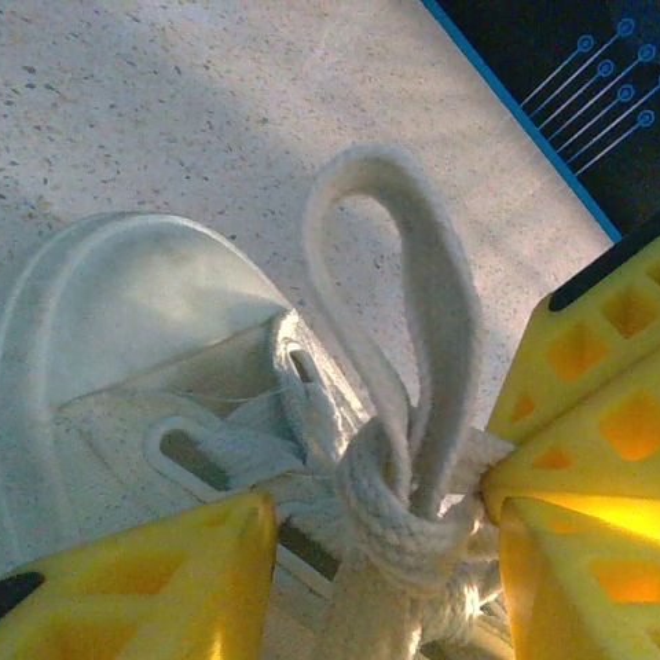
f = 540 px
Which of the two gets the larger horizontal pixel coordinate, the sneaker at (134, 378) or the knot at (417, 550)?
=> the knot
If the camera photo were rotated 360 degrees, which side of the knot at (417, 550) would the sneaker at (134, 378) appear on: right or left?
=> left
